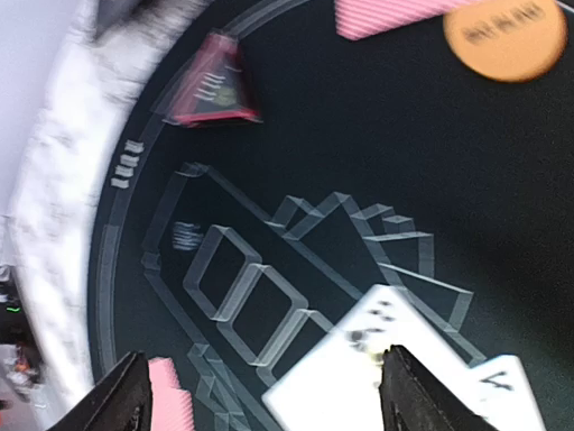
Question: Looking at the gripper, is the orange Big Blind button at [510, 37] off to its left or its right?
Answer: Right

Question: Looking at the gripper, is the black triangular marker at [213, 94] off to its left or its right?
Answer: Left

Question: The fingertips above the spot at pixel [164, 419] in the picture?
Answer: Yes

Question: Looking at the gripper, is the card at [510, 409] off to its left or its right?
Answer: Right

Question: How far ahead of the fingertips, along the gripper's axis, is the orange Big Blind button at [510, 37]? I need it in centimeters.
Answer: 7 centimeters

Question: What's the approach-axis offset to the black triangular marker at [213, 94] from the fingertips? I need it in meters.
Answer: 0.16 meters

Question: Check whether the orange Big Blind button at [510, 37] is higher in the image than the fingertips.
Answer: Yes

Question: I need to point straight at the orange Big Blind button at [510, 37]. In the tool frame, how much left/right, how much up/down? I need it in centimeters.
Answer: Right 10 centimeters; up 8 centimeters

